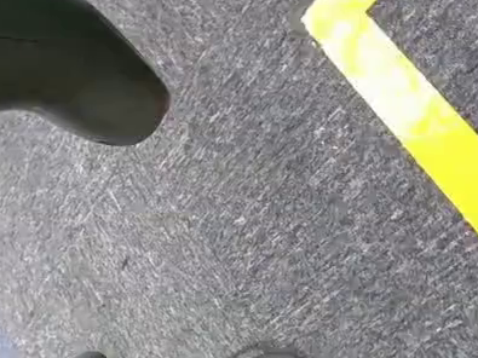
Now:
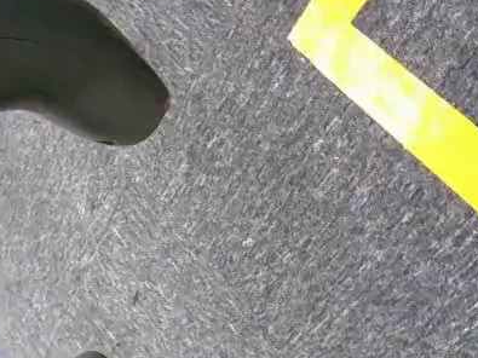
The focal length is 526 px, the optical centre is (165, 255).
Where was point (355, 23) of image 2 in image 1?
[370, 13]
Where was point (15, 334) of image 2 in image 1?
[4, 283]
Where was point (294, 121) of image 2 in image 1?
[298, 106]
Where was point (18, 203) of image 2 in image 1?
[17, 155]
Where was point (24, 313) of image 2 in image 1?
[15, 265]
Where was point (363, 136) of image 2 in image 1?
[364, 129]
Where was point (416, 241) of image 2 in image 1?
[403, 239]
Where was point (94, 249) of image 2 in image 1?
[89, 210]
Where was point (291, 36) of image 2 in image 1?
[304, 19]
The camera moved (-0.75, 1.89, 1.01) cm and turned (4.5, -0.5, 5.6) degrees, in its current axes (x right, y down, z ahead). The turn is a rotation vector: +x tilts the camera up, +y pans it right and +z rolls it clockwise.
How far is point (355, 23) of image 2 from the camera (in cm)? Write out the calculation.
Same point in image 1: (370, 13)
Lens distortion: small
With the camera's turn undone = (370, 13) rotated by (-4.5, 0.5, -5.6) degrees = (346, 42)
Disparity in y = 42 - 23 = 19 px
Pixels from centre = 42 - 255 = -213 px
Depth = (focal length * move down - pixels from centre * move ahead) / disparity = (526 * 1.89 - (-213) * 1.01) / 19 = (994.14 - (-215.13)) / 19 = 1209.27 / 19 = 63.6 cm
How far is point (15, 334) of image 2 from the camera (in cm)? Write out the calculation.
Same point in image 1: (4, 283)
Lens distortion: small
With the camera's turn undone = (4, 283) rotated by (-4.5, 0.5, -5.6) degrees = (13, 340)
Disparity in y = 340 - 334 = 6 px, too small to triangulate
Estimated depth: about 147.1 cm
